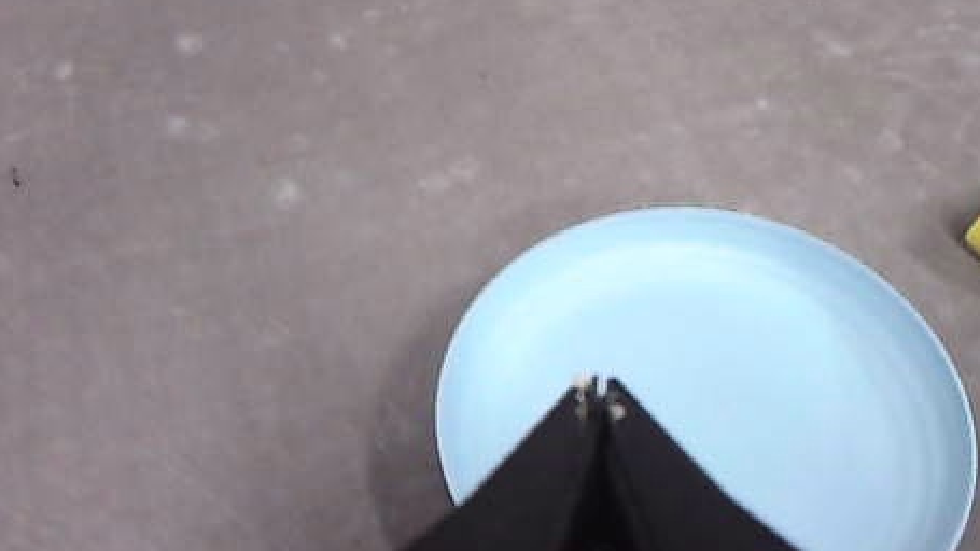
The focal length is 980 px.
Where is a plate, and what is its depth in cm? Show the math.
Position in the image: (789, 369)
Endpoints: (460, 325), (974, 444)
Size in the image = sqrt((974 - 460)^2 + (444 - 325)^2) = 528 px
True size: about 20.0 cm
Depth = focal length * true size / size in the image = 980 * 20.0 / 528 = 37.1 cm
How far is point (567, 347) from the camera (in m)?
0.408
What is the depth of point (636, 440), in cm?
11.0
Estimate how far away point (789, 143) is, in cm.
52.0
